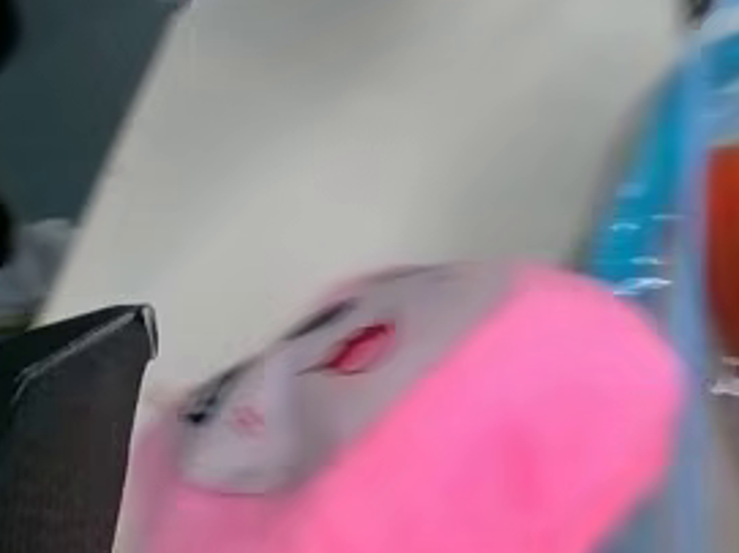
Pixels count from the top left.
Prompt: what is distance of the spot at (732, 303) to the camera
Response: 228 millimeters

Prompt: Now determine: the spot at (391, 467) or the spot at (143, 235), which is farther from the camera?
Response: the spot at (143, 235)

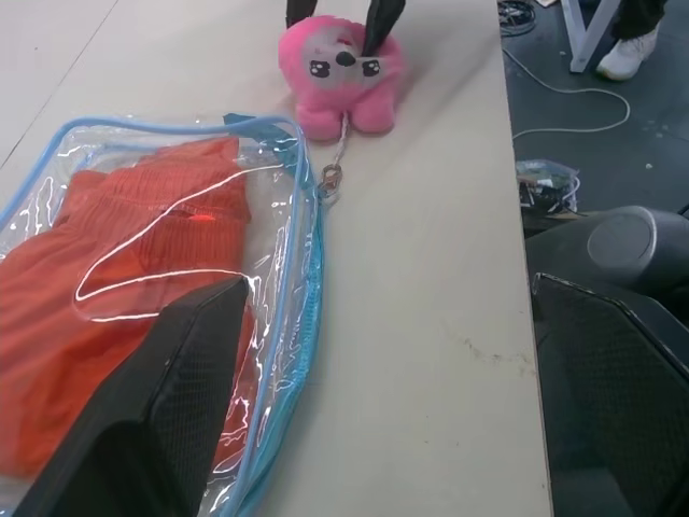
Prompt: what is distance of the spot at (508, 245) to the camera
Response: 273 millimeters

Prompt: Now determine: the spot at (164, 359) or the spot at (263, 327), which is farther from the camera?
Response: the spot at (263, 327)

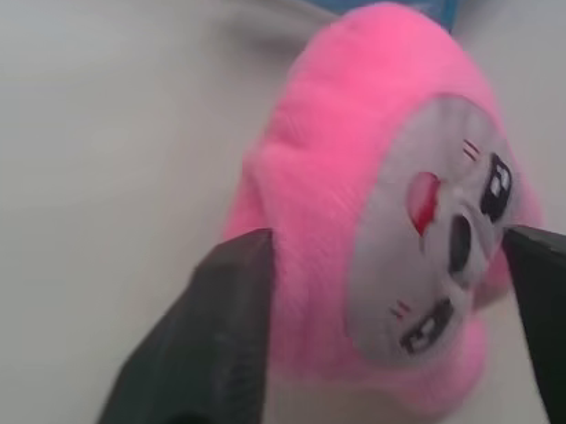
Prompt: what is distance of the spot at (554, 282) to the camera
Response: 79 millimeters

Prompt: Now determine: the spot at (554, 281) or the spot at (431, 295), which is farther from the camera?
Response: the spot at (431, 295)

